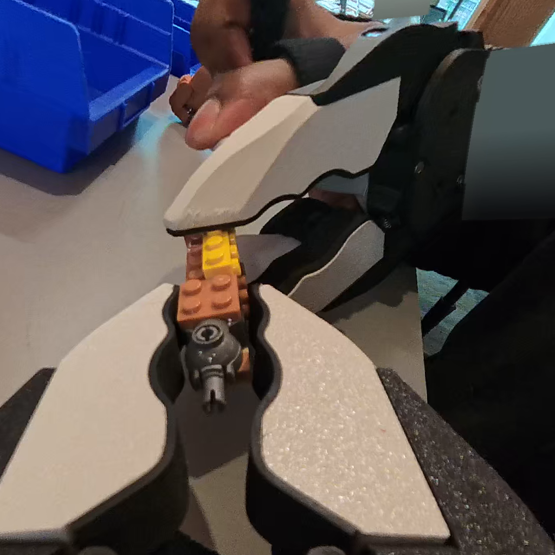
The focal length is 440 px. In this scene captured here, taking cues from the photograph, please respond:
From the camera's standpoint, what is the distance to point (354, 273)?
19.3 centimetres

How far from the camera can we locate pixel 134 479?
6.3cm

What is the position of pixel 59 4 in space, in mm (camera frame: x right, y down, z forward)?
(-216, -262, 434)

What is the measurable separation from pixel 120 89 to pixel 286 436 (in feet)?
1.177

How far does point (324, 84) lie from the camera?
14.3cm

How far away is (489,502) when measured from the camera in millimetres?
68

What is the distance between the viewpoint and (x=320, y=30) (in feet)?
0.642

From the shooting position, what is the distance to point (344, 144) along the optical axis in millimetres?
155

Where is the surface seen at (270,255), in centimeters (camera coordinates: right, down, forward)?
(-0.5, -0.8, 19.8)

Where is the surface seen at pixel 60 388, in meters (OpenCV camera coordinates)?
(-0.043, 0.022, 0.079)

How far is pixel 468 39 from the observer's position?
187 mm

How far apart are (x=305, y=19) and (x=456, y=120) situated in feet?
0.235

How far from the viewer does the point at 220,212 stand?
12.9cm

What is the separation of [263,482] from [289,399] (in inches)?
0.78

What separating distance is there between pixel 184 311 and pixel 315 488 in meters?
0.056

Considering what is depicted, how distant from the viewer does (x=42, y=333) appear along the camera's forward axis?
20.5 centimetres
